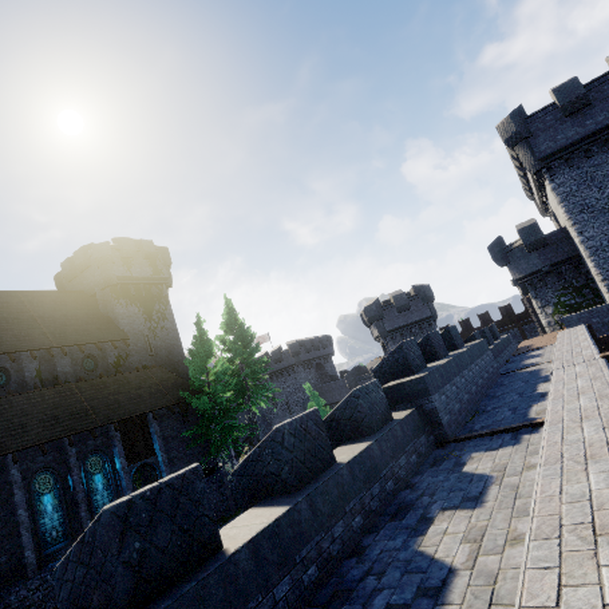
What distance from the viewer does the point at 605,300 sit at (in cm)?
2906

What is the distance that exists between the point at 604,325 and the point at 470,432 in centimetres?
1978

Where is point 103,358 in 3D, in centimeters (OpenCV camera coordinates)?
(-1512, 395, 3109)

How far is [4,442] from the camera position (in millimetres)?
21283

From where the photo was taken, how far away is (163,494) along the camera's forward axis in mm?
4683

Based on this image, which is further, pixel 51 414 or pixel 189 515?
pixel 51 414

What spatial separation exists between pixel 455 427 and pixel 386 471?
13.4ft

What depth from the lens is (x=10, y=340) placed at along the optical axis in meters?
26.1

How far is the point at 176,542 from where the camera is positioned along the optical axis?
460 centimetres

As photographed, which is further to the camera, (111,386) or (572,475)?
(111,386)

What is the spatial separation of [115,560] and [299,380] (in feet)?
182

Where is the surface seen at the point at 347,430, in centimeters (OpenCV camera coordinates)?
(86, 266, 942)

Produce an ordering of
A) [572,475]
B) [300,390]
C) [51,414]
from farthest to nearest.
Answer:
[300,390] → [51,414] → [572,475]

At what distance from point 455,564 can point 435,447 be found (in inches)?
227

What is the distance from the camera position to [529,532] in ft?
11.1

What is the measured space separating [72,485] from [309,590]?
22789 millimetres

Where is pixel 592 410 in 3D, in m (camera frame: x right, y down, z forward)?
(3.66, 1.34, 5.92)

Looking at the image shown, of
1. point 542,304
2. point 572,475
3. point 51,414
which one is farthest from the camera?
point 542,304

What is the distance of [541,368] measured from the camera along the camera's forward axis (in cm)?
1779

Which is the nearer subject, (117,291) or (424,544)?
(424,544)

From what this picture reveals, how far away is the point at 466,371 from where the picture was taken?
49.1ft

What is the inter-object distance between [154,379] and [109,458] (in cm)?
707

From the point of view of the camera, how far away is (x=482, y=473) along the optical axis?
8.14 meters
